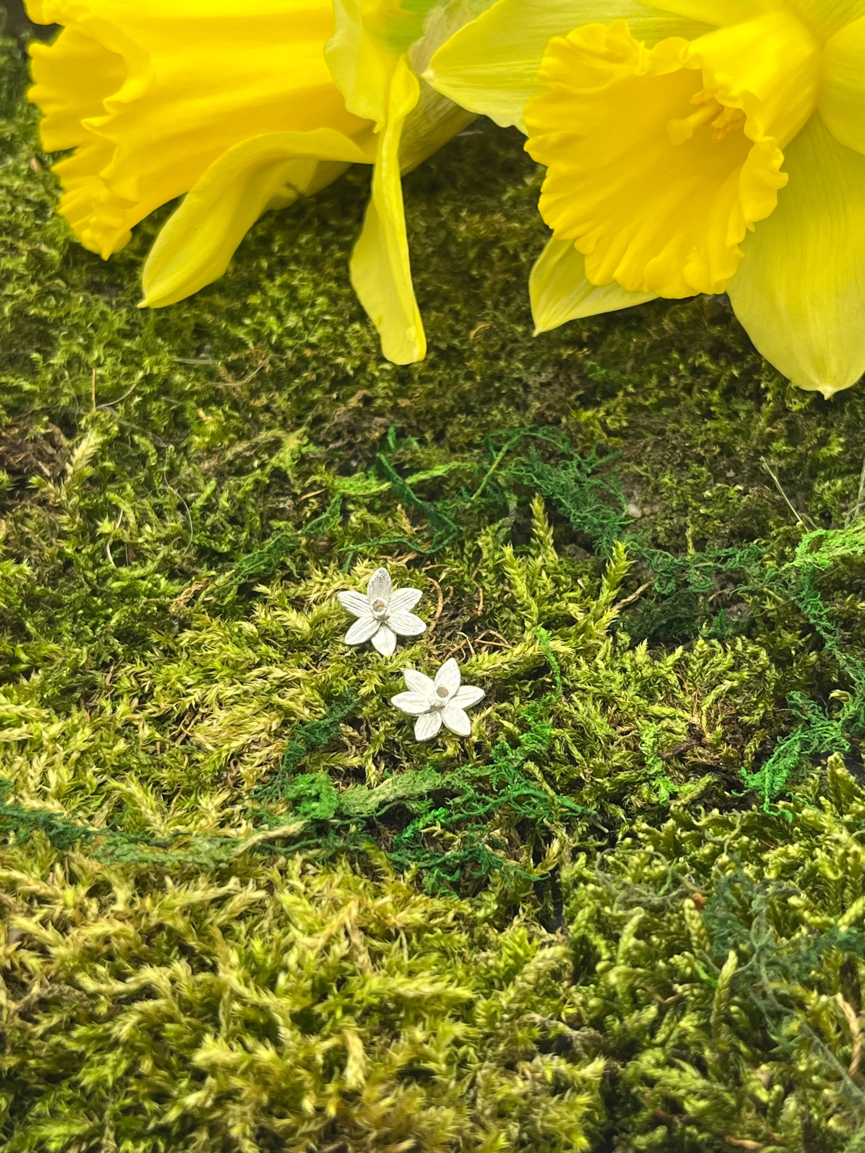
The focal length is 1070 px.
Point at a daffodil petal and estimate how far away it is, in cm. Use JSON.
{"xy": [390, 239], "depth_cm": 12.9}
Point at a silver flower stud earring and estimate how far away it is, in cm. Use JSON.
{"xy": [438, 701], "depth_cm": 11.6}
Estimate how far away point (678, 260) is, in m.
0.12
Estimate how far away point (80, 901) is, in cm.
10.4
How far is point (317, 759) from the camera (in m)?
0.12
